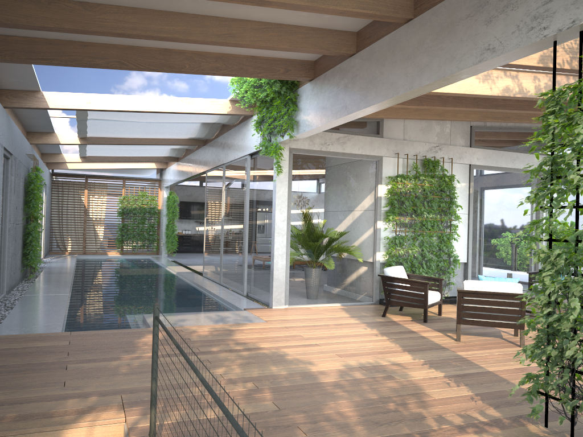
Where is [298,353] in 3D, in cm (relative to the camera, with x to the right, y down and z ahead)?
(7, 145, 540)

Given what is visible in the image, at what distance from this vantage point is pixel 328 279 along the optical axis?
8687 millimetres

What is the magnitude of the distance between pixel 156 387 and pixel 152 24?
3763mm

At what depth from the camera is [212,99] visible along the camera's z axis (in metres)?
9.17

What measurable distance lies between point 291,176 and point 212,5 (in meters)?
3.70

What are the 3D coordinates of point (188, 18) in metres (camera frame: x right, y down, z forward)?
(-1.06, -2.06, 5.21)

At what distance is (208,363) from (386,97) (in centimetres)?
325

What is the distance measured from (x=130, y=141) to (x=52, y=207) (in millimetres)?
8953

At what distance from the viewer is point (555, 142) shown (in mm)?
3469

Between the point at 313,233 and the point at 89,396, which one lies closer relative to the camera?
the point at 89,396

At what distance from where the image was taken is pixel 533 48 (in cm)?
367

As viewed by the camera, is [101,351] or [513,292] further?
[513,292]

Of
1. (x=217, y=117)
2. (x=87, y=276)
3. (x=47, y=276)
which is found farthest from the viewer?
(x=87, y=276)

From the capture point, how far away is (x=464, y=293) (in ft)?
20.2

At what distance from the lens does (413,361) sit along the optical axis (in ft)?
17.2

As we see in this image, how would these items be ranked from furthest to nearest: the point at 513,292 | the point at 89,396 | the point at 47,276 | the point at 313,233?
the point at 47,276 → the point at 313,233 → the point at 513,292 → the point at 89,396

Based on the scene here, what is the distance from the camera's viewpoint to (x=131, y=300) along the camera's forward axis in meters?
9.17

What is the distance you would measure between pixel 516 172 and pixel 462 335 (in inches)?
197

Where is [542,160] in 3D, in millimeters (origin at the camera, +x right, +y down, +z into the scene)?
(1694, -393, 3403)

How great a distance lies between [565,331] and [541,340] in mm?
273

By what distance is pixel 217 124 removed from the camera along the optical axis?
1164cm

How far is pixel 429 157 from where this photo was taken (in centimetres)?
942

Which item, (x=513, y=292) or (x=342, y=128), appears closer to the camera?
(x=513, y=292)
